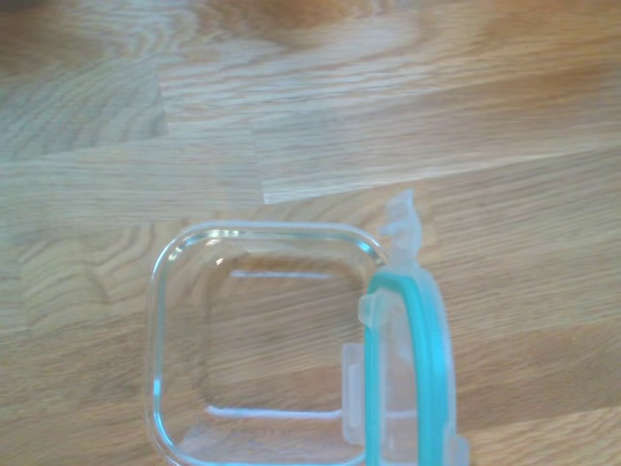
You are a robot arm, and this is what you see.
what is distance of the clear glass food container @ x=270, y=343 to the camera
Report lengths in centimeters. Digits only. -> 35.0
